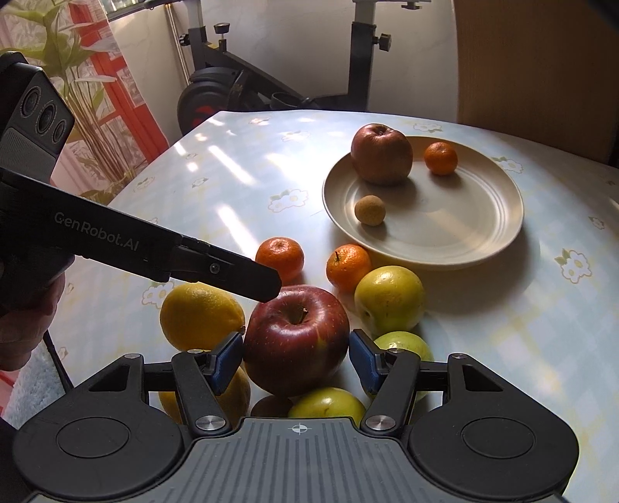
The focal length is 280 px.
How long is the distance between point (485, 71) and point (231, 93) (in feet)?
2.600

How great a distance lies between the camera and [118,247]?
10.0cm

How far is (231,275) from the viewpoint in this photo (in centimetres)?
13.7

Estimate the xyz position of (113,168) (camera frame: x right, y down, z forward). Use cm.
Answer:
(-53.8, -30.2, 68.5)

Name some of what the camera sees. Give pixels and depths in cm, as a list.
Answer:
- lemon (201, 315): 17.9 cm
- brown-red apple (381, 153): 24.6 cm
- beige plate (464, 232): 22.2 cm
- red apple (296, 343): 12.3 cm
- exercise bike (240, 89): 80.2 cm
- small tan fruit (370, 209): 23.6 cm

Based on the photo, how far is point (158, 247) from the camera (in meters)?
0.109

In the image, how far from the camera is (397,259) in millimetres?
199

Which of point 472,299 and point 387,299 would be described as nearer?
point 387,299

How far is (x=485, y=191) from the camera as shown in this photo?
0.784 feet

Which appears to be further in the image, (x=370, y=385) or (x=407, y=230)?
(x=407, y=230)

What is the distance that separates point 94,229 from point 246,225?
0.208 m

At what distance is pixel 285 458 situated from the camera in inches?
1.89

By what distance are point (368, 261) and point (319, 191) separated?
13.4 centimetres

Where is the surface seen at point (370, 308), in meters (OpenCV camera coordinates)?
(0.044, 0.022, 0.169)

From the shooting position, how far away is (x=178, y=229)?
0.325 metres

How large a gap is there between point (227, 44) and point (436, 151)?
46.89 inches

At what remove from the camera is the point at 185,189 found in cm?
38.3

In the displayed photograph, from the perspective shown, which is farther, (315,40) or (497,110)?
(315,40)
